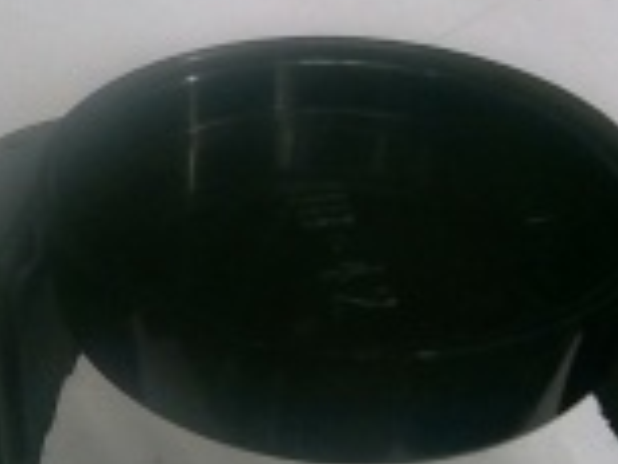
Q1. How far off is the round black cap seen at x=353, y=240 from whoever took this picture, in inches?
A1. 3.3 inches, roughly.

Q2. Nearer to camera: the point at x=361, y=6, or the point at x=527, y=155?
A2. That's the point at x=527, y=155.

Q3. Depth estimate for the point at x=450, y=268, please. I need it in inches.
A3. About 3.3 inches from the camera.

